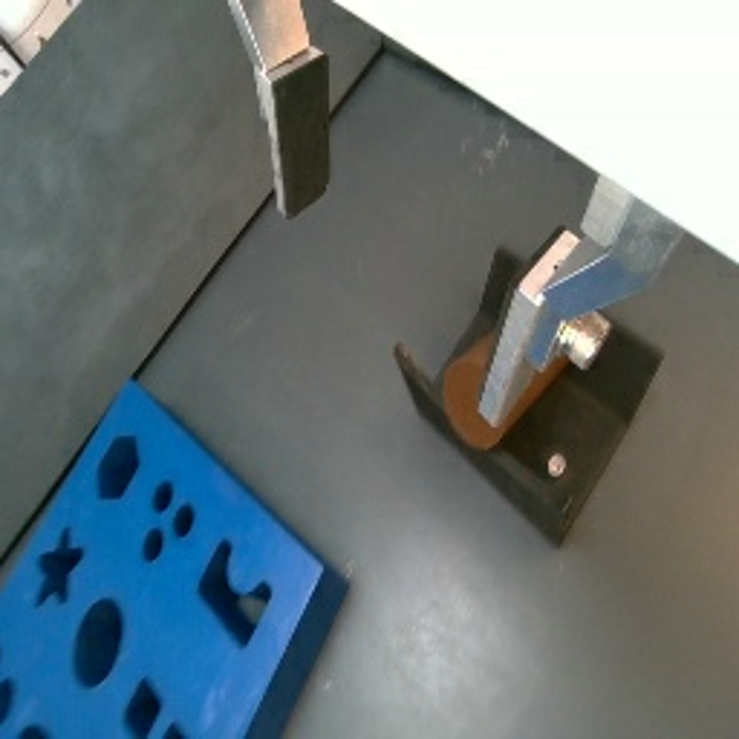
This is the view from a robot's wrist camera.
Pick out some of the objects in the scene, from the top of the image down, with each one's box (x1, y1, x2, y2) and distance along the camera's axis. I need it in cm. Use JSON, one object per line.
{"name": "black metal bracket", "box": [395, 248, 661, 543], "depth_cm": 29.2}
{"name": "brown cylinder", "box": [442, 335, 566, 450], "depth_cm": 25.0}
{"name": "blue shape sorter board", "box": [0, 384, 346, 739], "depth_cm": 31.0}

